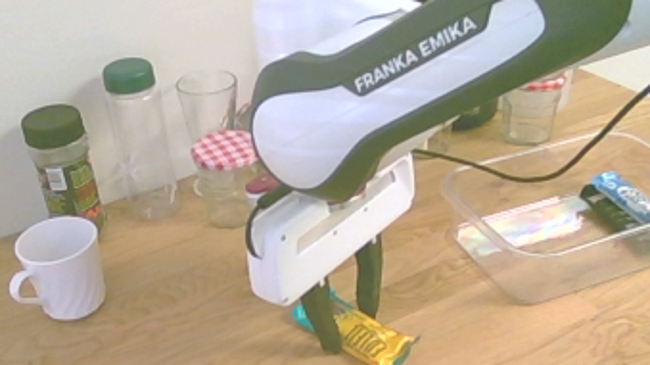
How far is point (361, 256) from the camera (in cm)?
72.8
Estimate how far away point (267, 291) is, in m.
0.625
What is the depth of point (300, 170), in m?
0.476
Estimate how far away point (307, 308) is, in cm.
69.1
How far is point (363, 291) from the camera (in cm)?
75.2
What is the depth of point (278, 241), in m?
0.601
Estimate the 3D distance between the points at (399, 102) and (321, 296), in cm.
28.4
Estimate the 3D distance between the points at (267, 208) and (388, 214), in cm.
15.3
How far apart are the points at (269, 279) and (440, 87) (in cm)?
26.0
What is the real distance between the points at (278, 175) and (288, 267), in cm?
13.7
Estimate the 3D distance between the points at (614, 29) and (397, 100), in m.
0.115
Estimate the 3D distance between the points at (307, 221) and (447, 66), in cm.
24.8
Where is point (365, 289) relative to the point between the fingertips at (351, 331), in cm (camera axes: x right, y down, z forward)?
1.4, -4.2, 0.3
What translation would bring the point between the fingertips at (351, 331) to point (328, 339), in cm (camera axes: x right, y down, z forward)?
-2.5, 0.3, -4.2
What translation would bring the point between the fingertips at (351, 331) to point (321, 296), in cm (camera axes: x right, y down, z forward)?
-3.4, -3.8, -7.2
